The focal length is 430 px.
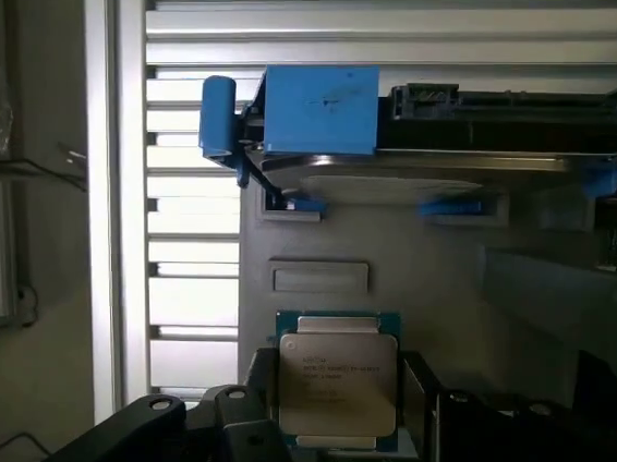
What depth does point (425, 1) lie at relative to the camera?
25.5cm

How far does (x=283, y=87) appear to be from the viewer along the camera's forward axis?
0.099 metres

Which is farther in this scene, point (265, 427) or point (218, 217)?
point (218, 217)

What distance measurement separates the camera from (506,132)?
103 millimetres

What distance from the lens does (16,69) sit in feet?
3.483

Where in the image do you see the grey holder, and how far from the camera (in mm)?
(466, 302), 253 mm

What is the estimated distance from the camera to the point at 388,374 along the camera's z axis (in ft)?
0.454

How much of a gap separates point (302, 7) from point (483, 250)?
17.9cm

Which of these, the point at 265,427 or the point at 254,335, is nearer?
the point at 265,427

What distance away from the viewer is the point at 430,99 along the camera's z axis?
103 mm

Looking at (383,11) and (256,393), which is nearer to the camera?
(256,393)

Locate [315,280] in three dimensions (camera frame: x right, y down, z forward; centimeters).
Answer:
(0.4, 2.8, 24.4)

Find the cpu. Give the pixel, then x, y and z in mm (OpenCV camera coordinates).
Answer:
(337, 384), at (9, 50, 138)

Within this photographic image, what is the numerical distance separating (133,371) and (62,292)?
997 millimetres

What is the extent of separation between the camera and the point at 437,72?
0.842 feet

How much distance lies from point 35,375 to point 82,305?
9.41 inches

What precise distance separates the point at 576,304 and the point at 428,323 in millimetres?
105

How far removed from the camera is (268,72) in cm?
10.0

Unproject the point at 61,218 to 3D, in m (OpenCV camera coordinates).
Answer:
(-0.641, -0.033, 1.095)
